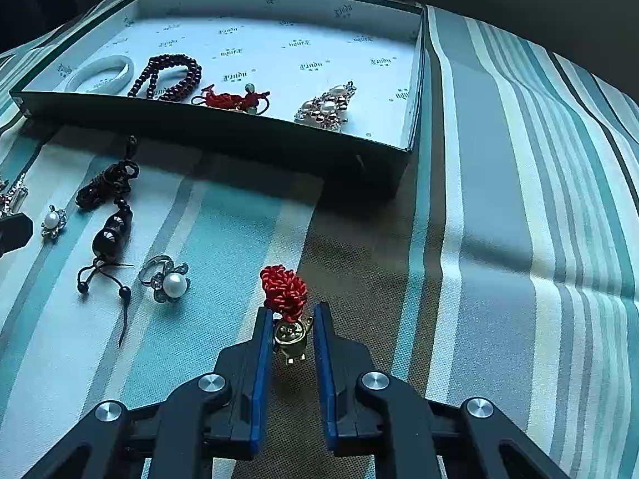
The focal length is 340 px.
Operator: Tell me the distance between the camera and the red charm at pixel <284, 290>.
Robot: Estimated at 4.8 inches.
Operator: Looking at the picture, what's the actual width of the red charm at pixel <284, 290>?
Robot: The red charm at pixel <284, 290>: about 0.6 inches.
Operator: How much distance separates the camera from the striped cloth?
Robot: 6.0 inches, roughly.
